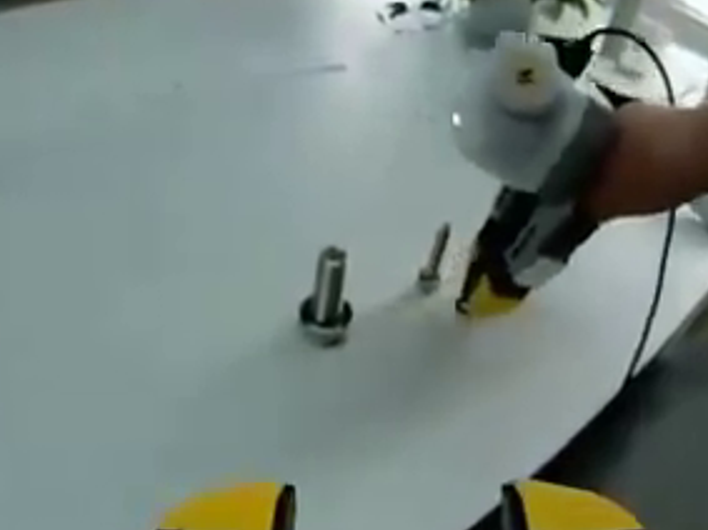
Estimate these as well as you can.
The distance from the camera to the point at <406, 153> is 57 centimetres.
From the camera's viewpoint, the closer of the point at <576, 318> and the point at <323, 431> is the point at <323, 431>.
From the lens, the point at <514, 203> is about 33 centimetres away.
